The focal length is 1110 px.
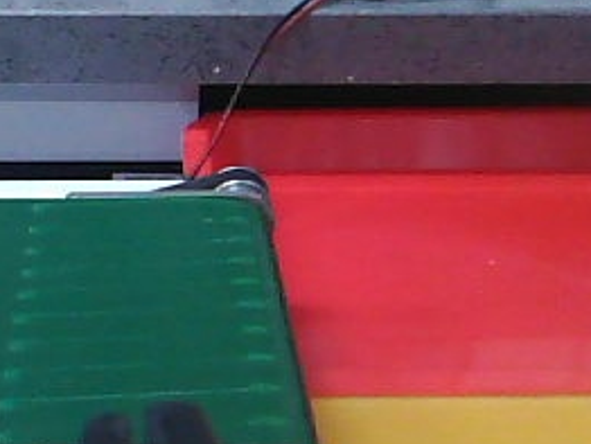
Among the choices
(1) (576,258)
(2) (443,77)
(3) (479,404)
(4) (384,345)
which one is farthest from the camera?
(2) (443,77)

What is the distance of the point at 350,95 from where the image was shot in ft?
1.971

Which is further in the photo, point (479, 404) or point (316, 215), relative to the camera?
point (316, 215)

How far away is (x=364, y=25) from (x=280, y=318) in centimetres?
24.8

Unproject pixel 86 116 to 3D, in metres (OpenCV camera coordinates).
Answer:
(-0.111, -0.057, 0.585)

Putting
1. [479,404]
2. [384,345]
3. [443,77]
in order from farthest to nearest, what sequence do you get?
[443,77] → [384,345] → [479,404]

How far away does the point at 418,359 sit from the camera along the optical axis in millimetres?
459

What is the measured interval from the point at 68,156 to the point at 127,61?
72mm

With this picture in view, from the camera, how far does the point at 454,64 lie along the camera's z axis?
0.579 metres

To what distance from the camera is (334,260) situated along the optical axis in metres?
0.525

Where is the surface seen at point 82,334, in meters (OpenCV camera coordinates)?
(-0.065, 0.035, 0.338)

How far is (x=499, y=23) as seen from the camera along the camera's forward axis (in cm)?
57.1

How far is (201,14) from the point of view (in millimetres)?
553

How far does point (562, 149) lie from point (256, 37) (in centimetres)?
17.5

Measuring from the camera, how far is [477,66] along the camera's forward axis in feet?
1.905

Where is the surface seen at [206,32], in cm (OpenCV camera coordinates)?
(-4.5, -9.6, 55.8)

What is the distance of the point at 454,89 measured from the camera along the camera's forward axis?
0.606m

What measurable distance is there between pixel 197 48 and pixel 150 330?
250mm

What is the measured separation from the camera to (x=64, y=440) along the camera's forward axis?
0.292m

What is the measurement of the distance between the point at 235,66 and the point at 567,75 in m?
0.167

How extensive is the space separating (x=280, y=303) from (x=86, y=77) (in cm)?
24.4

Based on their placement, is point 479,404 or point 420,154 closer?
point 479,404

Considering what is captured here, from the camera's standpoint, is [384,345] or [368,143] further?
[368,143]
